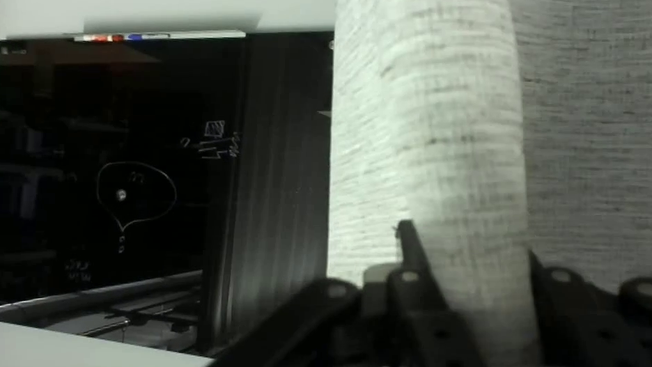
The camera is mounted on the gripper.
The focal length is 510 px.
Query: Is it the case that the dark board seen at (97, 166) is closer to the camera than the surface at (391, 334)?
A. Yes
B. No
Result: B
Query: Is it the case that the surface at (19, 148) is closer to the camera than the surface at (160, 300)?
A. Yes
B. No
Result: B
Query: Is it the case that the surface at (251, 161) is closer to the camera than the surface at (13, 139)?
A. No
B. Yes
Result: B
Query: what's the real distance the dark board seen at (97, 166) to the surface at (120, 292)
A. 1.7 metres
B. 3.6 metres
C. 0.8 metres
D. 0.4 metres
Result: D
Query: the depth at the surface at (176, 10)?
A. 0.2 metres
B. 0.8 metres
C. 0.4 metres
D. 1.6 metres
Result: D
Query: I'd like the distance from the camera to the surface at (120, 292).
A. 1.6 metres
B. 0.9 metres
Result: A
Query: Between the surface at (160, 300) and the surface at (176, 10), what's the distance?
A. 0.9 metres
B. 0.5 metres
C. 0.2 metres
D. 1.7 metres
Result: A
